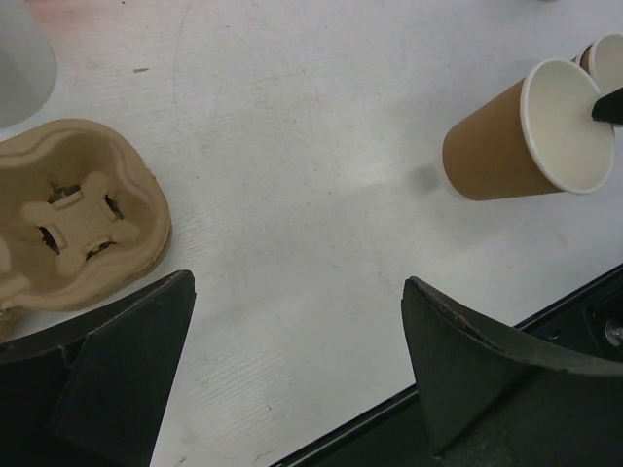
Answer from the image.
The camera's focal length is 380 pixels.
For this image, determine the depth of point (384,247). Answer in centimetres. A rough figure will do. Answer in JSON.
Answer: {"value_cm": 37}
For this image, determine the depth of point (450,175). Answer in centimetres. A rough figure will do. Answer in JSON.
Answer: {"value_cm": 30}
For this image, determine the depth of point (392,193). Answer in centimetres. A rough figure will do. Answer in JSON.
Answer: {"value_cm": 38}
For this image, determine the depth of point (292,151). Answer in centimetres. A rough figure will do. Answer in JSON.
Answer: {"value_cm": 35}
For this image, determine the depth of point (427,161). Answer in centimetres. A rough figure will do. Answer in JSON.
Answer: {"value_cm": 40}
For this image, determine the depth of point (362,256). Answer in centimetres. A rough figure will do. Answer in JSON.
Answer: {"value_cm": 36}
